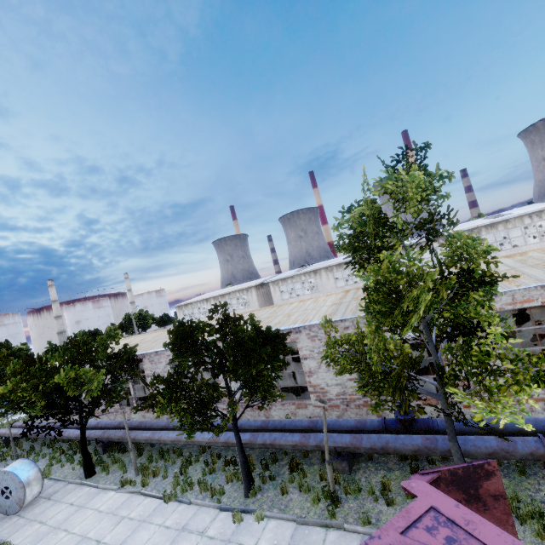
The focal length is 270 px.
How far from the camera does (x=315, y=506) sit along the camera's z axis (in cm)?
894

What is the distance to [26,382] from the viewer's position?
12.6 metres

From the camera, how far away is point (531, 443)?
7664 millimetres

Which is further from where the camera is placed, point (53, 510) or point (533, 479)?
point (53, 510)

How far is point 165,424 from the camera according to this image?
1548 cm

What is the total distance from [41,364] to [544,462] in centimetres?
2082

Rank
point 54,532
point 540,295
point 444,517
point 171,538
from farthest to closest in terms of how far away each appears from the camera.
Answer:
point 54,532 > point 540,295 > point 171,538 > point 444,517

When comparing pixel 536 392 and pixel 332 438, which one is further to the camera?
pixel 332 438

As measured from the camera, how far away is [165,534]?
9.35 m

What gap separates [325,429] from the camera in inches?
350

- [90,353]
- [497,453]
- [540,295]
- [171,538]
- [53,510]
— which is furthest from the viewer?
[90,353]

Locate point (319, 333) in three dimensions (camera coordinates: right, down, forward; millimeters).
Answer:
(2340, 3015, 13492)

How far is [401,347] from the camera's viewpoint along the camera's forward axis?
695 centimetres

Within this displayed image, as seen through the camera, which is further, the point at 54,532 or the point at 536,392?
the point at 54,532

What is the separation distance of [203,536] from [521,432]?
10618mm

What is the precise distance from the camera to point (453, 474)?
17.1ft

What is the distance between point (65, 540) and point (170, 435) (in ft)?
15.8

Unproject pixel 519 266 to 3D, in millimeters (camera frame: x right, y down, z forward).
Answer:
(11196, -290, 12375)

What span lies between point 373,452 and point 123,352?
12.5m

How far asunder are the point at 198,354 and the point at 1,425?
34.1 metres

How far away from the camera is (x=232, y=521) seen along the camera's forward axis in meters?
9.17

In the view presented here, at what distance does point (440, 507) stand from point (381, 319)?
3.47 metres

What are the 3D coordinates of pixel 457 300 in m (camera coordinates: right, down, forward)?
(4.95, 0.74, 7.28)
